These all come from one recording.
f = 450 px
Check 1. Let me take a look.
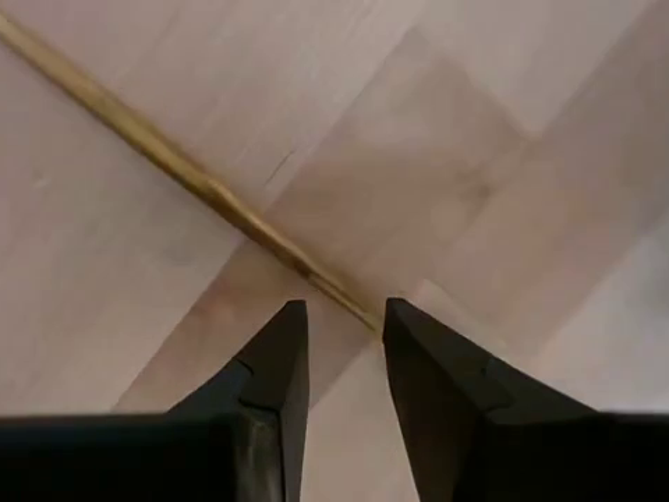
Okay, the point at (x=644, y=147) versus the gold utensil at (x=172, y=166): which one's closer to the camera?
gold utensil at (x=172, y=166)

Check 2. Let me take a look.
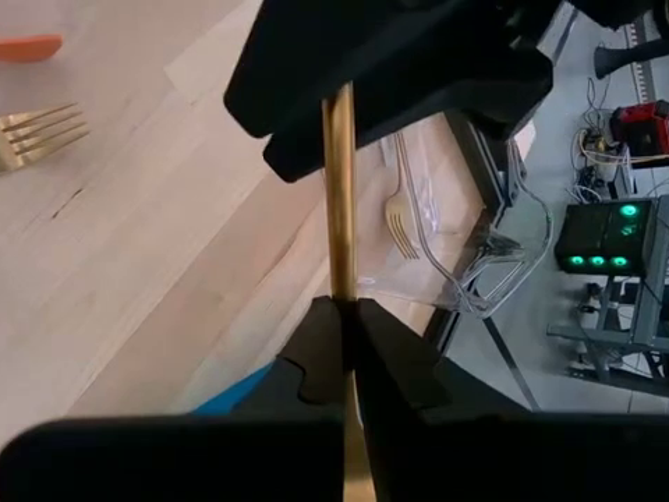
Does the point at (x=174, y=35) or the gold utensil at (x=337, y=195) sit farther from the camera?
point at (x=174, y=35)

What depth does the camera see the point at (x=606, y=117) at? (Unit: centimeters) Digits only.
388.3

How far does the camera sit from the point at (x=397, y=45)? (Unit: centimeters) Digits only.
8.6

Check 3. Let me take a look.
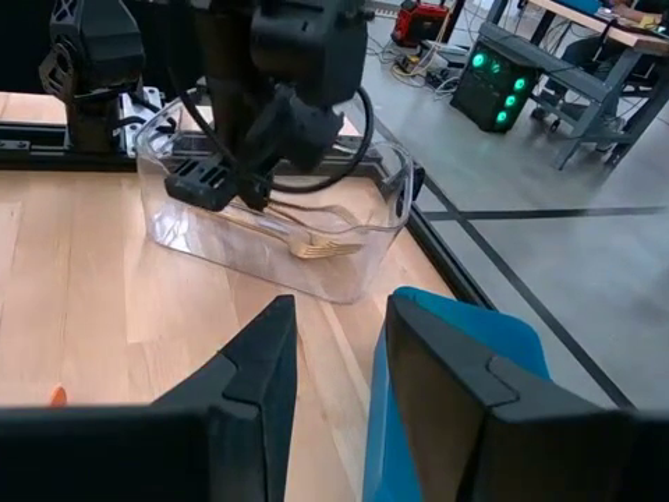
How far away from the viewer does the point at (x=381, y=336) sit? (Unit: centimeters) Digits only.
41.9

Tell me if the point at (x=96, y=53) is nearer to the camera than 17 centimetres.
nope

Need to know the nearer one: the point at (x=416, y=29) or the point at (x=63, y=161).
point at (x=63, y=161)

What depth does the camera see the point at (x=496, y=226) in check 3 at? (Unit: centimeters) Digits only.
232.2

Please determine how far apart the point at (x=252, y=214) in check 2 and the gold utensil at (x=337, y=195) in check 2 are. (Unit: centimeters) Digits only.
21.1

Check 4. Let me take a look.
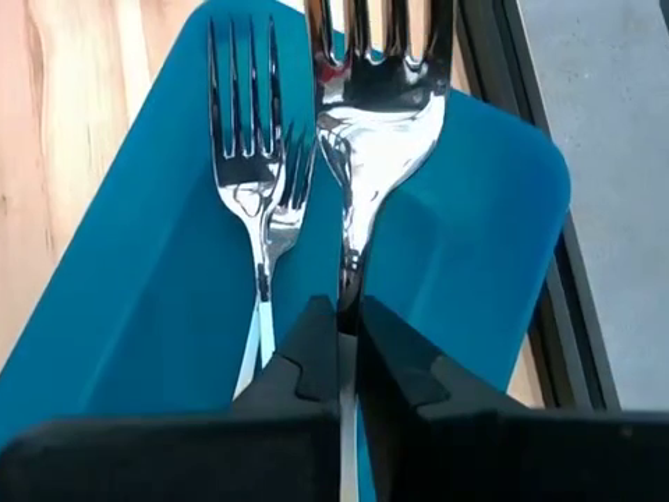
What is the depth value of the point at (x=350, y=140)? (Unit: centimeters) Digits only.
9.4

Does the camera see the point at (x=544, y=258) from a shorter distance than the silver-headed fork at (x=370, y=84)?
nope

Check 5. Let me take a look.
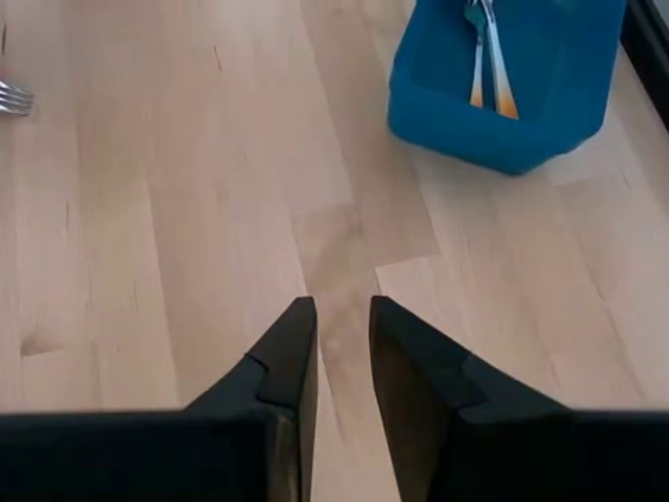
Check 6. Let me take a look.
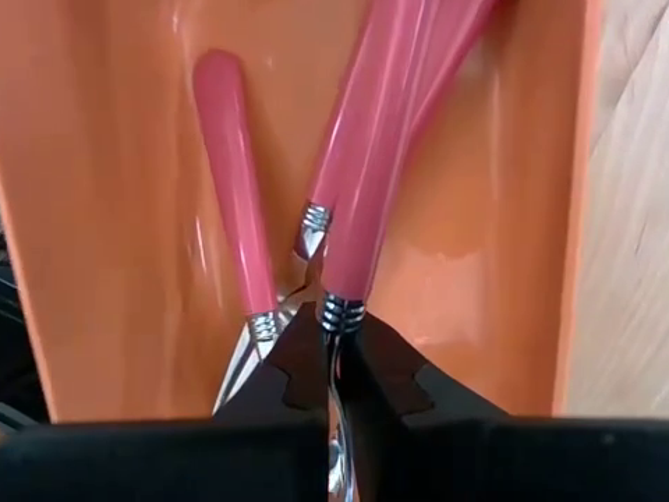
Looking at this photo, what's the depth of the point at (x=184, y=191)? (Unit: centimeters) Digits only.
18.2

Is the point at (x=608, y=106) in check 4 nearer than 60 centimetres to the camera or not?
nope

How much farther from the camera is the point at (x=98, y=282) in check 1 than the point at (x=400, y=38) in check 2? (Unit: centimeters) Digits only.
2.7

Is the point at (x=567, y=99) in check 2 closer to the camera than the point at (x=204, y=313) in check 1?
nope

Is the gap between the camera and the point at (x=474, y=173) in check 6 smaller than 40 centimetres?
yep

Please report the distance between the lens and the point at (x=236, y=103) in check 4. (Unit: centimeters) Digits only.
14.9

